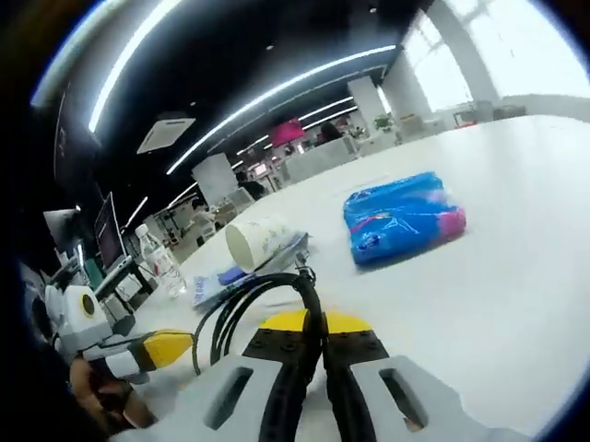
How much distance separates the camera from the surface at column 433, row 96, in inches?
About 107.8in.

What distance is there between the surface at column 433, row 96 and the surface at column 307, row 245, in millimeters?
About 4331mm.

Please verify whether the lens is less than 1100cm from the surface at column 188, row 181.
Yes.

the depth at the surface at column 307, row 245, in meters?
About 0.314m.

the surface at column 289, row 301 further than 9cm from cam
Yes.

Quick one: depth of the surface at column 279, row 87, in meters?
About 3.420m.

